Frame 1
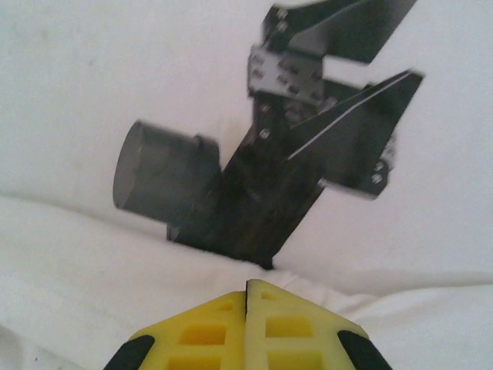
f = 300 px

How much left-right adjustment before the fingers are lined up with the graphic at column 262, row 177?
0.6 cm to the right.
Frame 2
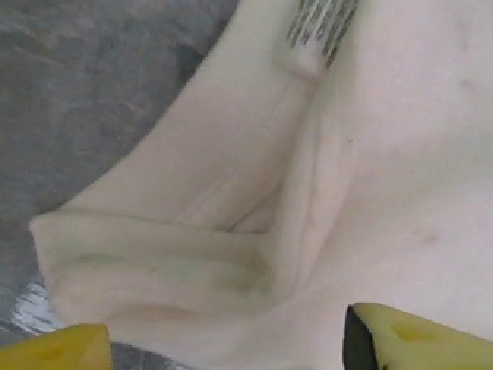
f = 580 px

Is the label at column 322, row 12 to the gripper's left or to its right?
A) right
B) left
A
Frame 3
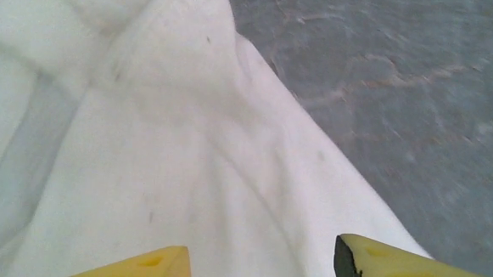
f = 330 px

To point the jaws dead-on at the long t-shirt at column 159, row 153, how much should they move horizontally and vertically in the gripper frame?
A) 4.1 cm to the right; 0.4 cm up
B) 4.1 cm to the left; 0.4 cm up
B
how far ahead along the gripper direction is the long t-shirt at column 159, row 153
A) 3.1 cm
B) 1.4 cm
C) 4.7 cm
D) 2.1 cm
C
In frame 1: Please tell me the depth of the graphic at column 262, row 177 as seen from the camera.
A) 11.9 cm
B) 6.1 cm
A
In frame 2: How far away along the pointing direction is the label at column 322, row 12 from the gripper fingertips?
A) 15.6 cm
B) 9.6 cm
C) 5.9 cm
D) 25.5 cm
C
